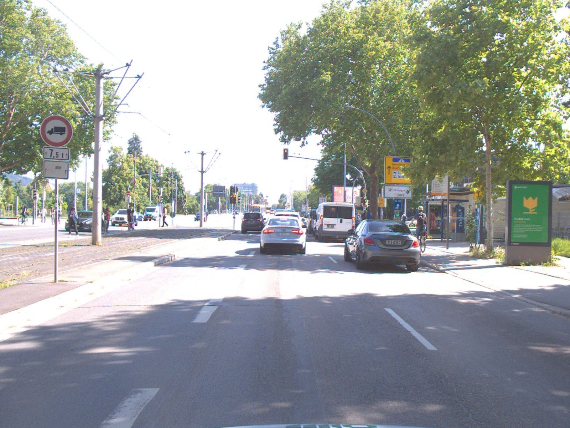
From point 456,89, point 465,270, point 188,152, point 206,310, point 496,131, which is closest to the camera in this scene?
point 206,310

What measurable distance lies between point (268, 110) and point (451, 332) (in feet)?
111

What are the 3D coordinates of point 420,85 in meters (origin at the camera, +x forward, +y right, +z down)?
(23.07, 5.46, -4.93)

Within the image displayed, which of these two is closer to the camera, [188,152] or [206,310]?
[206,310]

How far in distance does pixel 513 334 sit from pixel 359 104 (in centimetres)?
3641

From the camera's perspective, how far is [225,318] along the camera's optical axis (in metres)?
8.38

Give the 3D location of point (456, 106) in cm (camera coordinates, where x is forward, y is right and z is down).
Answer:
(1859, 559, -335)

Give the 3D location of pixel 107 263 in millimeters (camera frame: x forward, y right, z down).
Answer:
(16347, -4986, 1312)

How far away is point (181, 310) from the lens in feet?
30.2

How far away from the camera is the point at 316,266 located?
17.1 metres

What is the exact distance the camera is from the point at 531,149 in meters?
19.9

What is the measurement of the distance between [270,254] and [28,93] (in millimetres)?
37271

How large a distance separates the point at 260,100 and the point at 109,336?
120 ft

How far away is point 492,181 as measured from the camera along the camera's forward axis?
2093 cm

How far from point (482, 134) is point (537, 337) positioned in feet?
44.1

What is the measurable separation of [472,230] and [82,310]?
93.8ft

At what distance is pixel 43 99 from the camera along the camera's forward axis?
5211cm

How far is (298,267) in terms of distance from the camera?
54.1 feet

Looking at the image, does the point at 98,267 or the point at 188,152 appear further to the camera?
the point at 188,152

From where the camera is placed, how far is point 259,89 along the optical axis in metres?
44.1

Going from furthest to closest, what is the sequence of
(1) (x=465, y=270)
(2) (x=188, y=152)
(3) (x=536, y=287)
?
1. (2) (x=188, y=152)
2. (1) (x=465, y=270)
3. (3) (x=536, y=287)

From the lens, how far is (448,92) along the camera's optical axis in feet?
62.4
